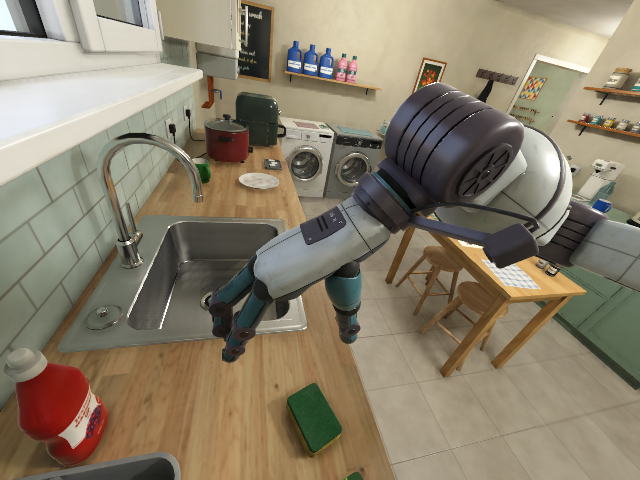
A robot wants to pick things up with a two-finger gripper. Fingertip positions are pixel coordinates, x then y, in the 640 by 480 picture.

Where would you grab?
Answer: [[283, 418], [322, 391]]

